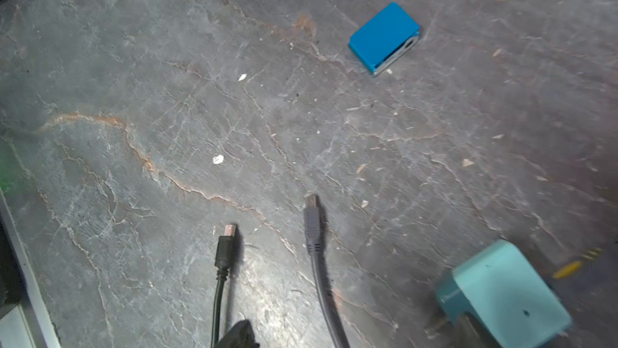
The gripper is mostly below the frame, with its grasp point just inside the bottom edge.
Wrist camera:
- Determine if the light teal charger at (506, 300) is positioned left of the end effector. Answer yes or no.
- no
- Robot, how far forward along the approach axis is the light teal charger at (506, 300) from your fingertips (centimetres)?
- About 3.2 centimetres, forward only.
